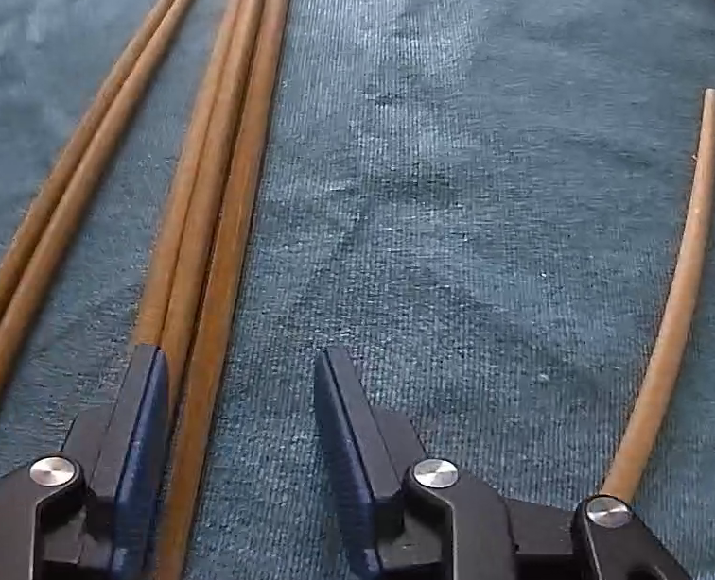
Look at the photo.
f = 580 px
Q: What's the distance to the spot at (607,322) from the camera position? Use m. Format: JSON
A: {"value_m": 0.136}
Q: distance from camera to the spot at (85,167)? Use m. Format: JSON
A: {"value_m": 0.164}
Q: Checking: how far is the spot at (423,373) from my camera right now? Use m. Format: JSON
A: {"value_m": 0.134}
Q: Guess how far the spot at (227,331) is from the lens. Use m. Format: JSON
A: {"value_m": 0.140}
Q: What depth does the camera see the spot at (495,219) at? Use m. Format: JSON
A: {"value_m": 0.150}
